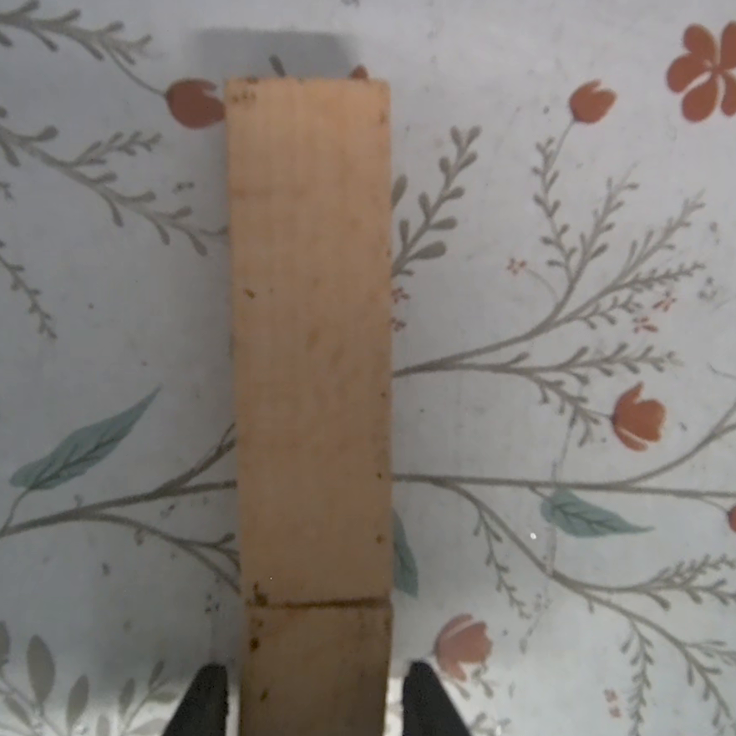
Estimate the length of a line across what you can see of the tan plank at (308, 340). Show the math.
Real span ≈ 2.3 cm
Edges: (233, 343), (390, 338)
Span in the image = √((390 − 233)² + (343 − 338)²) = 157 px
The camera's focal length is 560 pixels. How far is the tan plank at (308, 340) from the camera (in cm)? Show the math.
Distance = focal length × real span ÷ span in the image = 560 × 2.3 ÷ 157 = 8.2 cm
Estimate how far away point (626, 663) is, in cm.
11.2
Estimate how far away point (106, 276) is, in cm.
9.3
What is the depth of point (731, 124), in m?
0.102
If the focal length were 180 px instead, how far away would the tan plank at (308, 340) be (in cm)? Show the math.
Distance = focal length × real span ÷ span in the image = 180 × 2.3 ÷ 157 = 2.6 cm
